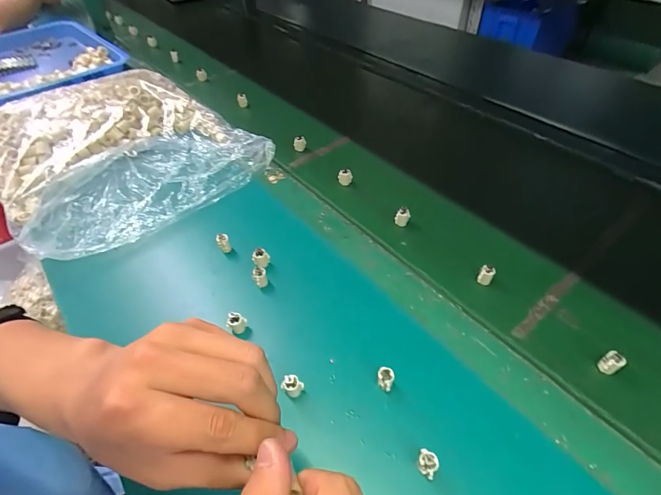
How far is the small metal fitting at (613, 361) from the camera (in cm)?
35.5
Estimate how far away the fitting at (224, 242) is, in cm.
46.9
